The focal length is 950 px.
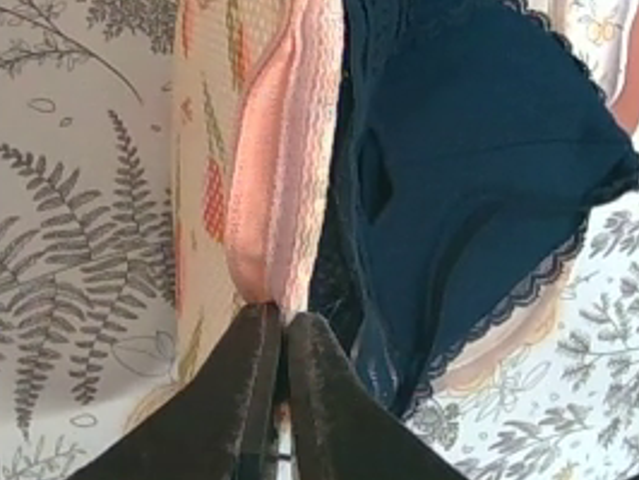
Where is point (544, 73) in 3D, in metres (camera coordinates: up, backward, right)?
(0.063, -0.354, 0.084)

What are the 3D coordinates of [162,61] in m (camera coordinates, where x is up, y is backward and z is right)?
(0.059, -0.306, -0.052)

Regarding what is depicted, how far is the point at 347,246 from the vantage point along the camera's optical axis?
309 millimetres

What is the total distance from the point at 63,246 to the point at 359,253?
0.097 metres

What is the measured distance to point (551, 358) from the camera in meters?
0.460

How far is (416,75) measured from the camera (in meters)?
0.326

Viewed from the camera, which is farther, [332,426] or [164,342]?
[164,342]

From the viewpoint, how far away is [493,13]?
338 millimetres

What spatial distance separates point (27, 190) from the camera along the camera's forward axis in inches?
11.46

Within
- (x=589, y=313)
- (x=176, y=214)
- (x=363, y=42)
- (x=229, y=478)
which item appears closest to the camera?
(x=229, y=478)

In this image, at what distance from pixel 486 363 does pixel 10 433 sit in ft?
0.713

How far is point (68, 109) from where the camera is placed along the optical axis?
292 mm

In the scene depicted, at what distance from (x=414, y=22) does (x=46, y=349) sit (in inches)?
6.37

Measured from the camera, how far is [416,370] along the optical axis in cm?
34.7

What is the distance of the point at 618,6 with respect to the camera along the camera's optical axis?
1.404ft

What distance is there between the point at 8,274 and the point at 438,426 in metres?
0.212

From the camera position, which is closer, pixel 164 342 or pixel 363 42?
pixel 363 42

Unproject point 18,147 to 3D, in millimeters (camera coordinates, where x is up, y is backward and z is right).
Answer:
(29, -286, -93)

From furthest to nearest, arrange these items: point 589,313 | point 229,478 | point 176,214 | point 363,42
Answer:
point 589,313, point 176,214, point 363,42, point 229,478

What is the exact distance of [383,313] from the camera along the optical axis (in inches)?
13.05

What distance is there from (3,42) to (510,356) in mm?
272

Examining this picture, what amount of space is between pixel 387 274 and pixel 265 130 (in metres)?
0.194

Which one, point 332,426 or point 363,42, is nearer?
point 332,426
